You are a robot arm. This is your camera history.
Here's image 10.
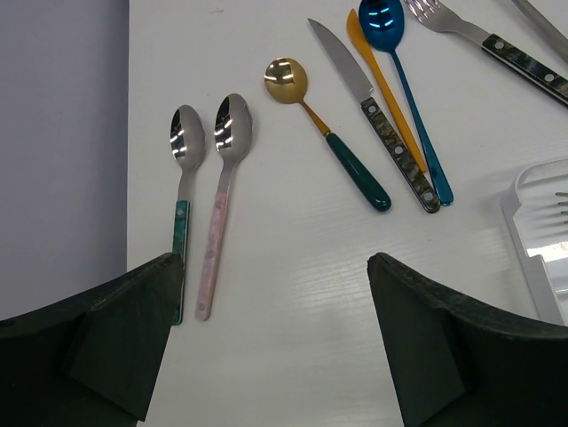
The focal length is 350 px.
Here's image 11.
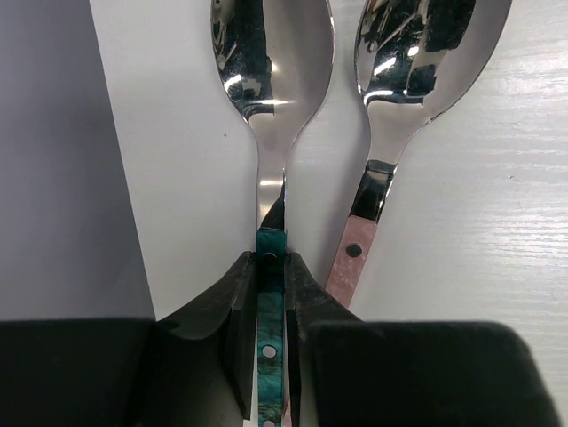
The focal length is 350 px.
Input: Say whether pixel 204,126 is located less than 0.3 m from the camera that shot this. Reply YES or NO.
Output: YES
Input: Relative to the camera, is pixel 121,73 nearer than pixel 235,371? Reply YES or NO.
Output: NO
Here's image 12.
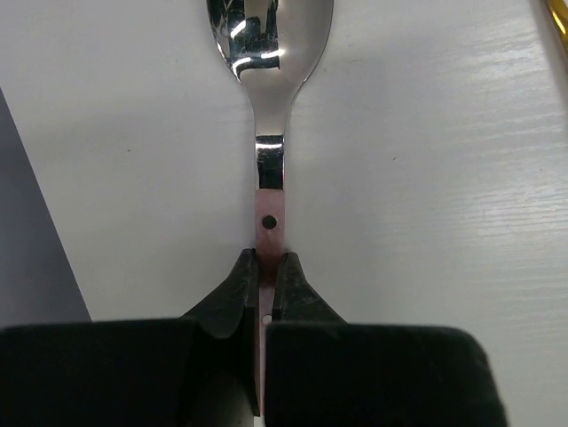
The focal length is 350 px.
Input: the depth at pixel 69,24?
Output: It's 0.132 m away.
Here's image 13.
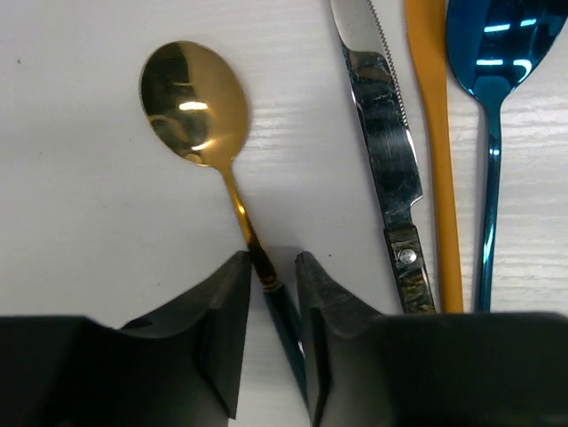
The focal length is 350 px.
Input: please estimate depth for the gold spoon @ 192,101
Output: I'd estimate 0.132 m.
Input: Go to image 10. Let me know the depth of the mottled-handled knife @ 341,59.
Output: 0.332 m.
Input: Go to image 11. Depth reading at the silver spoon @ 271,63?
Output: Close to 0.117 m.
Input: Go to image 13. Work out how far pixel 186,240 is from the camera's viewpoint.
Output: Depth: 0.154 m.
